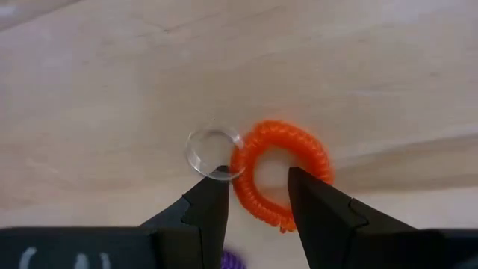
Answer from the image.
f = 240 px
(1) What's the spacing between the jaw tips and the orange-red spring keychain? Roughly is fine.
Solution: about 2 cm
